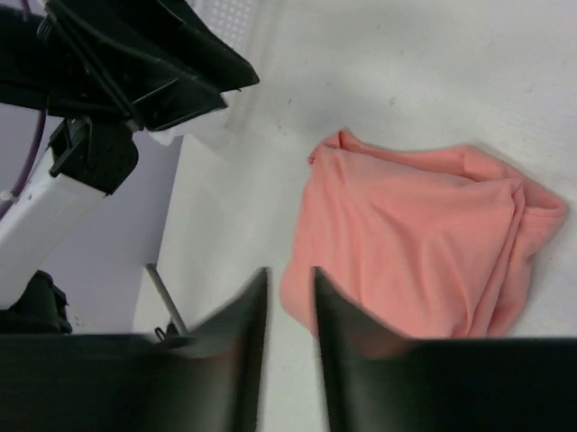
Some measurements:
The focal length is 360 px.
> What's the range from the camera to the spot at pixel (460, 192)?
Looks like 0.26 metres.
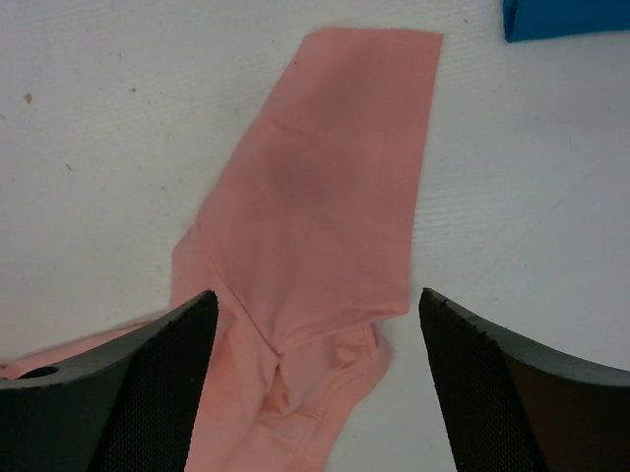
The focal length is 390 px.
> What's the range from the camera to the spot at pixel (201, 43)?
Looks like 0.23 metres.
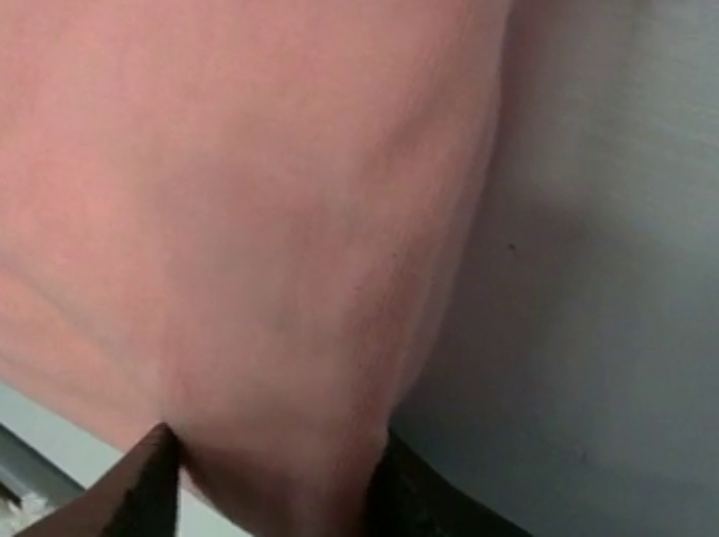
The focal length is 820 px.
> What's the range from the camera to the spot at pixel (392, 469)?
Looks like 0.12 metres.
